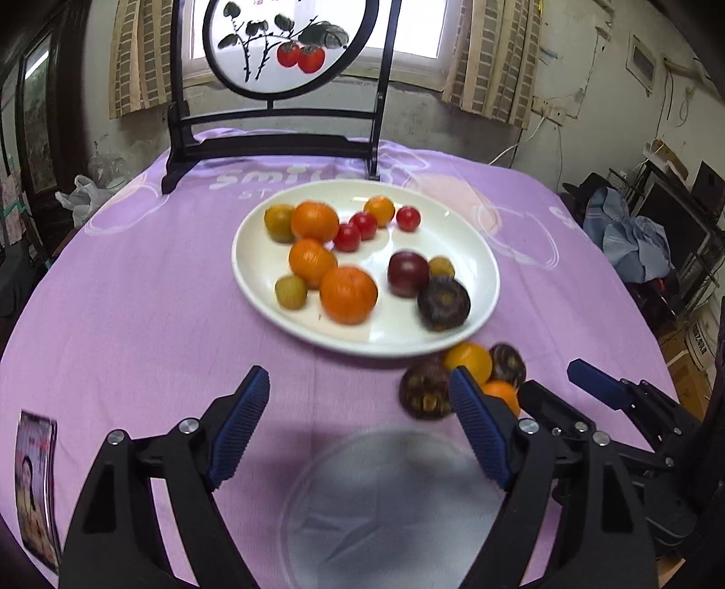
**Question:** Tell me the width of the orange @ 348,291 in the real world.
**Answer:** Around 43 mm

